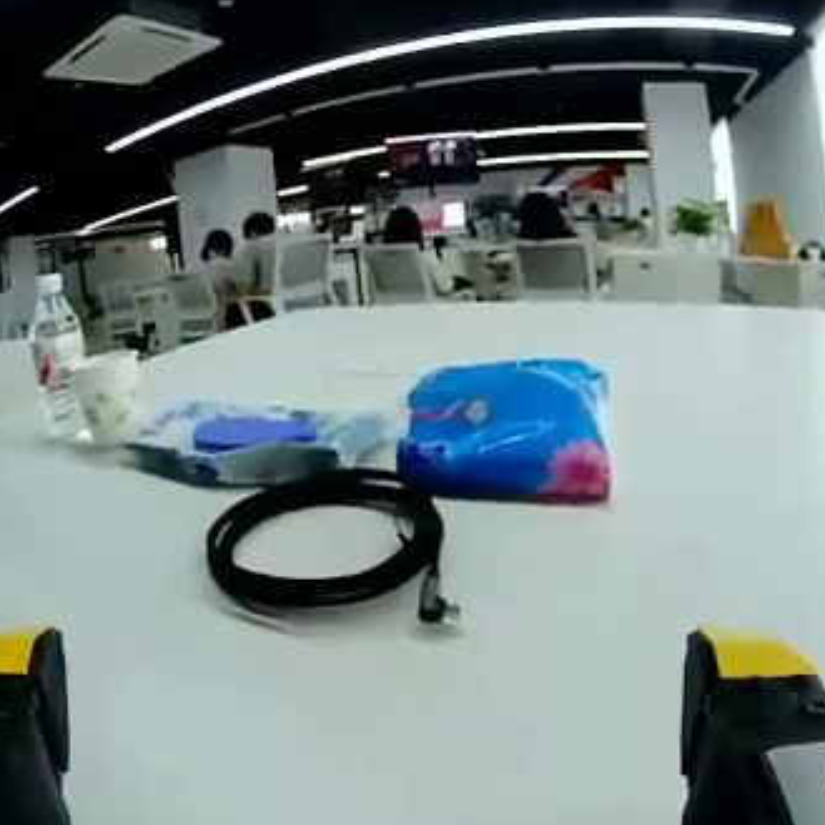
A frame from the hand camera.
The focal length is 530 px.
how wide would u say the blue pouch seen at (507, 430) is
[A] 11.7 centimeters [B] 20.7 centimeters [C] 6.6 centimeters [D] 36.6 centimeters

[A]

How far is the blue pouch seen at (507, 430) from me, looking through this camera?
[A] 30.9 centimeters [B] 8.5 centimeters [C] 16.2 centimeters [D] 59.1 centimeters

[A]

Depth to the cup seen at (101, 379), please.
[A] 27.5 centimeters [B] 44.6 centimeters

[B]

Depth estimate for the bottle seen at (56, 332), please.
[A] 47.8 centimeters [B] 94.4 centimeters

[A]

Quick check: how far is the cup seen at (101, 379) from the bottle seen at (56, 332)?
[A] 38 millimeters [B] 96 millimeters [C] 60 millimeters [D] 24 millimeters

[B]

